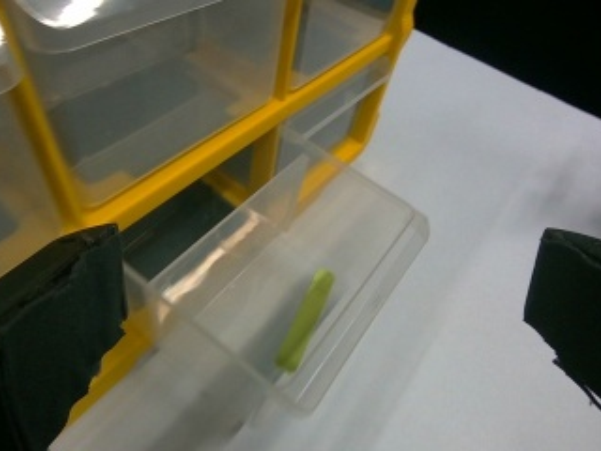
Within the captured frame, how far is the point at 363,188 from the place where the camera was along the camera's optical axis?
0.218m

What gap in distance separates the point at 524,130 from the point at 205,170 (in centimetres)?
40.6

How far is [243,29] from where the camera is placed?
0.162m

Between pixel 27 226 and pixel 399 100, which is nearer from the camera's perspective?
pixel 27 226

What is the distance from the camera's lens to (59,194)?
13.1 centimetres

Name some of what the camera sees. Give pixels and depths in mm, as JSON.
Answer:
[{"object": "green stick", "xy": [307, 316], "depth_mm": 235}]

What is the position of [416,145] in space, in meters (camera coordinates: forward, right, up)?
(0.406, 0.114, 0.079)

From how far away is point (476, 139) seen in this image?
0.430 meters

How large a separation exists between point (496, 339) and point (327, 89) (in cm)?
20.7

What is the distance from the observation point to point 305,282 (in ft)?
0.940

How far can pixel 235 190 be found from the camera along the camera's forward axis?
28.8 cm

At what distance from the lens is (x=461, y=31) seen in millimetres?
664

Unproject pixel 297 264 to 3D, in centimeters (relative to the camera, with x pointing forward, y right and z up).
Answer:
(29.5, -0.2, -2.8)

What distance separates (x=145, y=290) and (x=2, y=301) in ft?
0.328

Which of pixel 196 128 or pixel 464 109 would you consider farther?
pixel 464 109

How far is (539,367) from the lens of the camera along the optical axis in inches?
11.08

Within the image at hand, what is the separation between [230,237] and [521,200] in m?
0.302

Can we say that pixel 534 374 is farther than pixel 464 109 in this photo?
No
